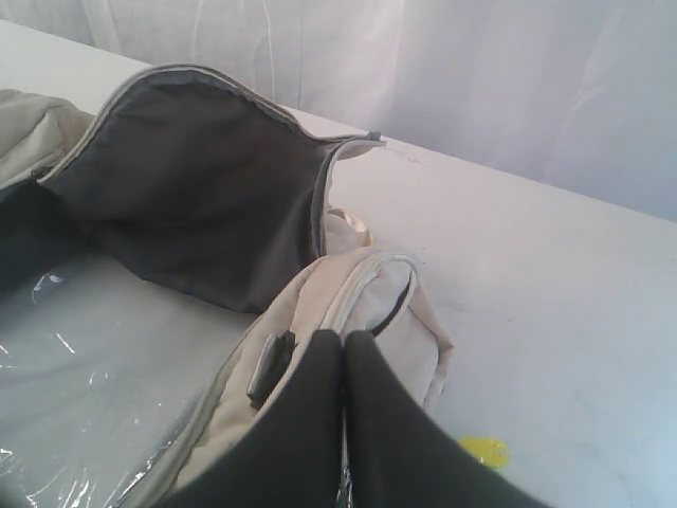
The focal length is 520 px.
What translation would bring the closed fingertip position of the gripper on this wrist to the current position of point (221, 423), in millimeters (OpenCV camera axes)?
(-68, 76, 180)

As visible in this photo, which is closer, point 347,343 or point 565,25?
point 347,343

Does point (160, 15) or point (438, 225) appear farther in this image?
point (160, 15)

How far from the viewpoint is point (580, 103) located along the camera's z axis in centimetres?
67.6

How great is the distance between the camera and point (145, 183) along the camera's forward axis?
45.8cm

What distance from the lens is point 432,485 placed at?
0.063 m

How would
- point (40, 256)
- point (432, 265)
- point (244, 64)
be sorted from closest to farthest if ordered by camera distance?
point (40, 256)
point (432, 265)
point (244, 64)

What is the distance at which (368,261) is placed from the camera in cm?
32.8

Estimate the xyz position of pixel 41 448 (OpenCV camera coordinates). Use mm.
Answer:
(-218, 159, 388)

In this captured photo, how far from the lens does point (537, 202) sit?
67.4 centimetres

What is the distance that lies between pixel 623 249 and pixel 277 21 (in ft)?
1.844

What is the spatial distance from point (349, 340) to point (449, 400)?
1.311ft

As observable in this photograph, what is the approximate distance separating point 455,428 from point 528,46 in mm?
467

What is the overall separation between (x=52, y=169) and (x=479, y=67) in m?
0.525

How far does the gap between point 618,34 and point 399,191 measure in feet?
1.008

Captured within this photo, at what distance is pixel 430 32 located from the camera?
0.689 m

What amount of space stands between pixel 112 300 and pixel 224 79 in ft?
0.740

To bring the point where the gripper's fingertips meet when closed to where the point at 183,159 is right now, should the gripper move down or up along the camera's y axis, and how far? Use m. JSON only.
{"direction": "up", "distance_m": 0.099}

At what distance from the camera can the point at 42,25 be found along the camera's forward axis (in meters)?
0.969

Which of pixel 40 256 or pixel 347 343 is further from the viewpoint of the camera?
pixel 40 256

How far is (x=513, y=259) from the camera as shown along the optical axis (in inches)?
23.68

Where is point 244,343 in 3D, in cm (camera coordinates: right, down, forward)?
(-6.1, 7.3, 34.3)

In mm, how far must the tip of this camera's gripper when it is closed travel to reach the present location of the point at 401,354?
358

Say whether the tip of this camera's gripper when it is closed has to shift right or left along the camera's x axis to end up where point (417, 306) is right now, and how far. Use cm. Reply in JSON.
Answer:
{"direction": "right", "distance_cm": 7.1}

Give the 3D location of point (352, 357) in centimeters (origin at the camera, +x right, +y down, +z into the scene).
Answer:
(0.3, 2.4, 10.2)

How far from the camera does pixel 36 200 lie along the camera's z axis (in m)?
0.433

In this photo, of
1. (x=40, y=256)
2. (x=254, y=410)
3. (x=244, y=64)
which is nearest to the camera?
(x=254, y=410)
